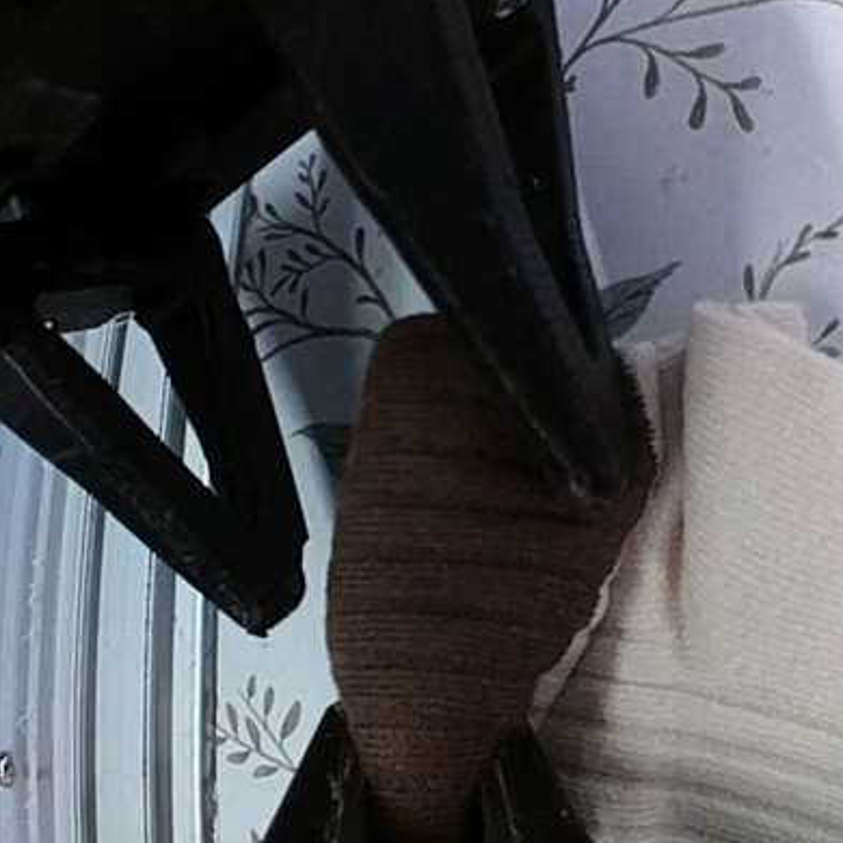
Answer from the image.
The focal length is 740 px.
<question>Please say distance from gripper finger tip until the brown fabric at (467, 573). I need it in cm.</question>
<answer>That's about 3.0 centimetres.</answer>
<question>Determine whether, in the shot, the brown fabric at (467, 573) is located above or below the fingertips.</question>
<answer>In the shot, the brown fabric at (467, 573) is above the fingertips.</answer>
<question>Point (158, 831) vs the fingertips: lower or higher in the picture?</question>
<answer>In the picture, point (158, 831) appears lower than the fingertips.</answer>
